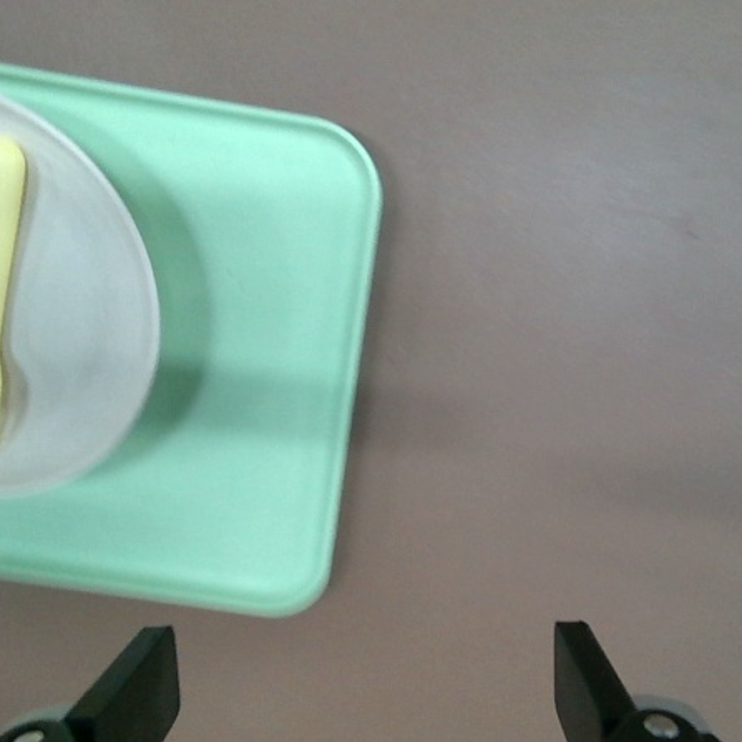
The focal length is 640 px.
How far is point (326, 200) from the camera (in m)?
0.309
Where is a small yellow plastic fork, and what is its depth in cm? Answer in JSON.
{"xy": [0, 158], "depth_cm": 29.4}
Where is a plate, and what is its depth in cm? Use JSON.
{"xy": [82, 311], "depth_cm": 32.4}
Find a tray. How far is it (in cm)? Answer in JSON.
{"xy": [211, 510], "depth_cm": 35.7}
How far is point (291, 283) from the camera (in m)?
0.320
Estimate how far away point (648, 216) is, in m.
0.311
